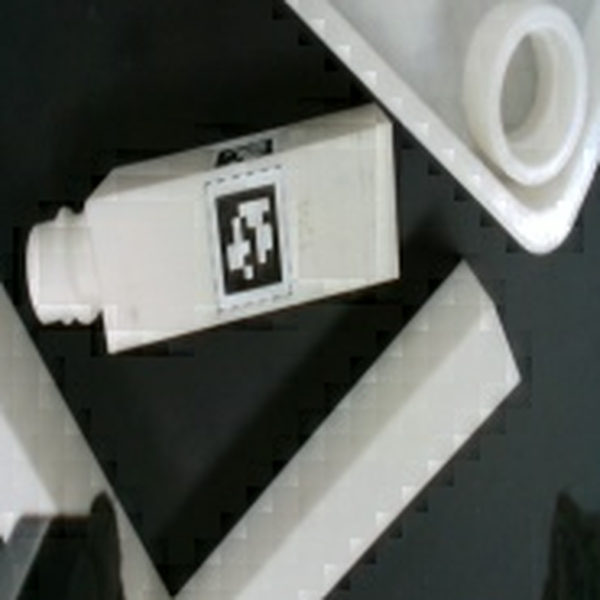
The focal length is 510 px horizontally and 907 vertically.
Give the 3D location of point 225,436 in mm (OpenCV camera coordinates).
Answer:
(-31, 32, 217)

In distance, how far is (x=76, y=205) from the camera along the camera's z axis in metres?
0.194

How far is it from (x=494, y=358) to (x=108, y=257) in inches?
5.31

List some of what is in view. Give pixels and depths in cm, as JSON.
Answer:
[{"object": "tabletop", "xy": [390, 196], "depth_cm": 16.8}, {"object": "square white leg", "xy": [228, 231], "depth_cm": 16.9}, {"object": "round socket", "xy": [533, 79], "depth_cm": 19.4}, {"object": "white angled rail", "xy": [358, 436], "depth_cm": 19.4}]

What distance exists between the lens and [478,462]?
0.227 meters

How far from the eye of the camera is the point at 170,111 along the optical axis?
18.9 centimetres

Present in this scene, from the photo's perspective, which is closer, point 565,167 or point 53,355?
point 565,167

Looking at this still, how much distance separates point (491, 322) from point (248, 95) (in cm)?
9.9

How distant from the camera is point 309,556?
7.71 inches

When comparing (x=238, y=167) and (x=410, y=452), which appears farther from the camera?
(x=410, y=452)

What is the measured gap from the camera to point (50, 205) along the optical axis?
0.194 m

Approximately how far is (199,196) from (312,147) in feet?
0.125

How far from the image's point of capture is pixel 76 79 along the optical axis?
186 millimetres

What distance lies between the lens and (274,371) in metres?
0.212

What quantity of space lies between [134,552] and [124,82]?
110mm

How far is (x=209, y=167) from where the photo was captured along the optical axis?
0.169 metres

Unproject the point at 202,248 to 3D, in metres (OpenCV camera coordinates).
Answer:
(-0.032, -0.010, 0.170)

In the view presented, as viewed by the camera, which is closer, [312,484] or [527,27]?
[527,27]
